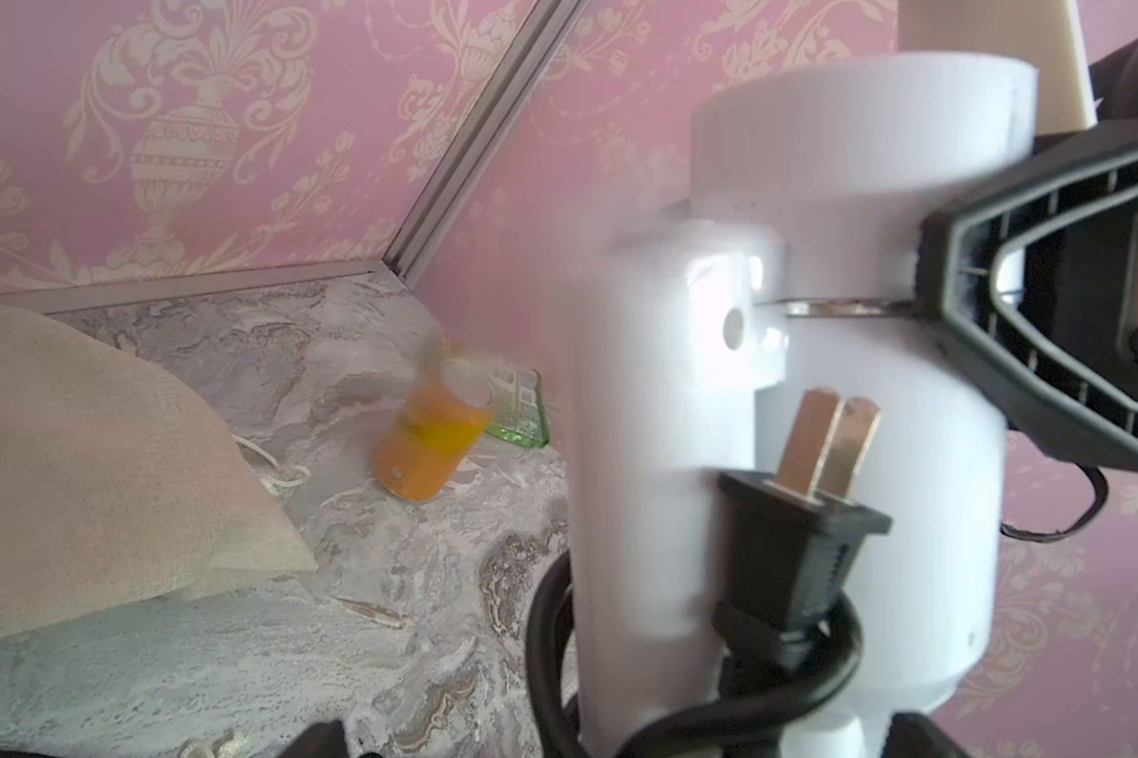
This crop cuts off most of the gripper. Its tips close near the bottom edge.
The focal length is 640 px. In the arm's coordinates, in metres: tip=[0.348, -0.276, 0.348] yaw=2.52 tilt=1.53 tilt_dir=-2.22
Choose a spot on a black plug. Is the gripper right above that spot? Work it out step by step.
Black plug: at (795, 525)
Going straight down, the gripper lands at: (620, 746)
Offset right in the picture ≈ -0.001 m
Offset up in the picture ≈ 0.009 m
Picture right, in the arm's axes = (cos(yaw), sin(yaw)) = (cos(2.52), sin(2.52)) = (-0.813, 0.582)
Picture up, in the arm's axes = (-sin(yaw), cos(yaw)) = (-0.582, -0.813)
Move = offset right × picture right + offset up × picture up = -0.001 × (-0.813, 0.582) + 0.009 × (-0.582, -0.813) = (-0.004, -0.008) m
New position = tip + move = (0.348, -0.276) + (-0.004, -0.008) = (0.344, -0.284) m
Length of the move = √((-0.004)² + (-0.008)²) = 0.009 m
Lined up (within 0.02 m)? 0.009 < 0.02, so yes
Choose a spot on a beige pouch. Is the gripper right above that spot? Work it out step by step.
Beige pouch: at (38, 485)
Going straight down, the gripper lands at: (620, 746)
Offset right in the picture ≈ -0.164 m
Offset up in the picture ≈ 0.202 m
Picture right, in the arm's axes = (cos(yaw), sin(yaw)) = (cos(2.52), sin(2.52)) = (-0.813, 0.582)
Picture up, in the arm's axes = (-sin(yaw), cos(yaw)) = (-0.582, -0.813)
Move = offset right × picture right + offset up × picture up = -0.164 × (-0.813, 0.582) + 0.202 × (-0.582, -0.813) = (0.016, -0.260) m
New position = tip + move = (0.348, -0.276) + (0.016, -0.260) = (0.364, -0.536) m
Length of the move = √(0.016² + (-0.260)²) = 0.260 m
Lined up (within 0.02 m)? 0.260 ≥ 0.02, so no
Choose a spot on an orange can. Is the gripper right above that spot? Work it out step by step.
Orange can: at (446, 413)
Going straight down, the gripper lands at: (620, 746)
Offset right in the picture ≈ 0.001 m
Offset up in the picture ≈ 0.372 m
Picture right, in the arm's axes = (cos(yaw), sin(yaw)) = (cos(2.52), sin(2.52)) = (-0.813, 0.582)
Picture up, in the arm's axes = (-sin(yaw), cos(yaw)) = (-0.582, -0.813)
Move = offset right × picture right + offset up × picture up = 0.001 × (-0.813, 0.582) + 0.372 × (-0.582, -0.813) = (-0.217, -0.302) m
New position = tip + move = (0.348, -0.276) + (-0.217, -0.302) = (0.131, -0.578) m
Length of the move = √((-0.217)² + (-0.302)²) = 0.372 m
Lined up (within 0.02 m)? 0.372 ≥ 0.02, so no
